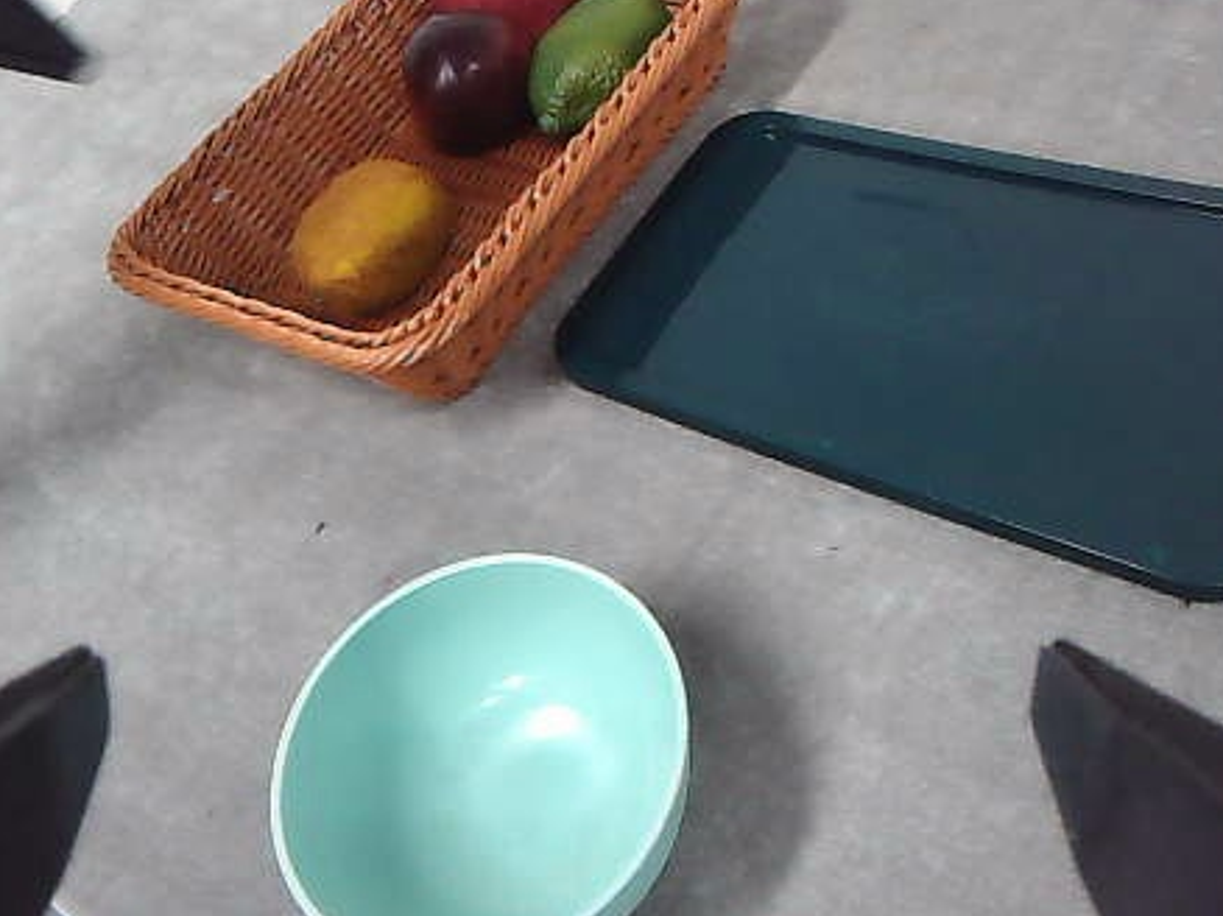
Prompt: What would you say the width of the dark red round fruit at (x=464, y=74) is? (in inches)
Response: 2.1 inches

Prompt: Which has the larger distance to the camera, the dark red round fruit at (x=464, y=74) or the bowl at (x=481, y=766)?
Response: the dark red round fruit

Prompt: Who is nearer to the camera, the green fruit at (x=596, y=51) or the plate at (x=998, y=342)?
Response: the plate

